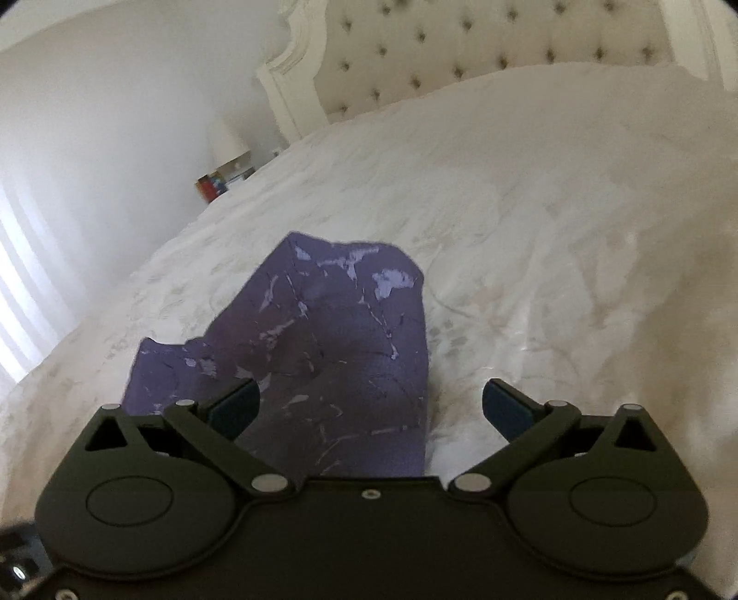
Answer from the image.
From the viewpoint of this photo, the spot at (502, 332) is 8.1 inches away.
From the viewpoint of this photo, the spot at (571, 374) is 6.4 inches away.
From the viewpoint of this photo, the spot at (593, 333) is 6.7 inches away.
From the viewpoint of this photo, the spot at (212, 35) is 45.7 inches away.
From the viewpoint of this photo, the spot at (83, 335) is 24.4 inches away.
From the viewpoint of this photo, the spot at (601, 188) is 10.5 inches away.
